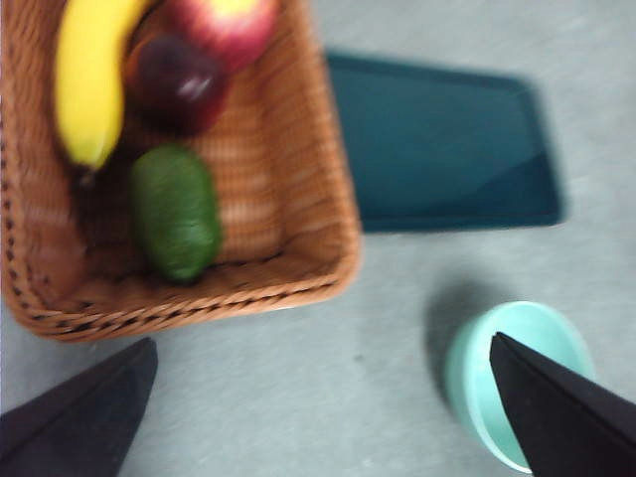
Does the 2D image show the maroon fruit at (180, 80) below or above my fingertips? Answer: above
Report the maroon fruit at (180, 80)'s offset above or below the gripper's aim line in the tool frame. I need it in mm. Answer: up by 65 millimetres
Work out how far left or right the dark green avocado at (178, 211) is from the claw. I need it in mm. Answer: left by 87 millimetres
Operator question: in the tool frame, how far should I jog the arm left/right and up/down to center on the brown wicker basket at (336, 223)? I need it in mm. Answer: right by 6 millimetres / down by 23 millimetres
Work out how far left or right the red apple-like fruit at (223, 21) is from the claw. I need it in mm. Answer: left by 65 millimetres
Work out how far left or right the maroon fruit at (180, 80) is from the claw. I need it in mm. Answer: left by 87 millimetres
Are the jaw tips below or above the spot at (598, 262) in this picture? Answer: below
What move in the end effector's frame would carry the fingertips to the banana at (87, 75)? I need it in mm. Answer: left by 141 millimetres / up by 68 millimetres / forward by 179 millimetres
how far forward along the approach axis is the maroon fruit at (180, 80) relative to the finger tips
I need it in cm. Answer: 18 centimetres
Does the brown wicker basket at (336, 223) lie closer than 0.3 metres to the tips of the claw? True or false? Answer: true
